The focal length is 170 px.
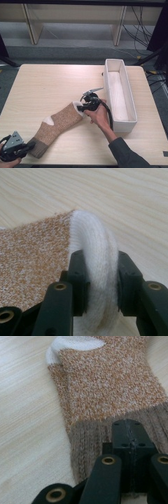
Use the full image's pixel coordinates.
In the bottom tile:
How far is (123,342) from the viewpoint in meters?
0.190

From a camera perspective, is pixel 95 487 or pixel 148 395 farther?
pixel 148 395

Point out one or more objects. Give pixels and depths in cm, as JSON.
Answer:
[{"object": "fabric", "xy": [125, 399], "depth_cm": 15.4}, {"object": "brown cuff", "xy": [164, 429], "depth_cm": 12.3}]

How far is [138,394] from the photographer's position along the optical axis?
0.156 metres

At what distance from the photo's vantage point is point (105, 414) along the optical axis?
144 millimetres

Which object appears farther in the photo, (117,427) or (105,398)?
(105,398)

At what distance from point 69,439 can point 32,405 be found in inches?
2.25

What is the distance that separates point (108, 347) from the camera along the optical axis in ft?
0.620

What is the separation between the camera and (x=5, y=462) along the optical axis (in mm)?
152

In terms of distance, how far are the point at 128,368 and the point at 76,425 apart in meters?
0.087

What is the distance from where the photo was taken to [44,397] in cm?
18.3

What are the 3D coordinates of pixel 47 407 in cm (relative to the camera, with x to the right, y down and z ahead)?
(-3.5, -1.3, 17.6)

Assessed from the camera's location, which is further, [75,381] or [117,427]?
[75,381]

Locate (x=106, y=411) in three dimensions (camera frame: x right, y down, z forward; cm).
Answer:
(2.0, -0.7, 14.6)

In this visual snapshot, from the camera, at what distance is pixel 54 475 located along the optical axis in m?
0.142

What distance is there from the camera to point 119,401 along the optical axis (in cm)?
15.3

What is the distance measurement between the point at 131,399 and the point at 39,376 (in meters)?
0.107

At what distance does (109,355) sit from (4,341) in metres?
0.139
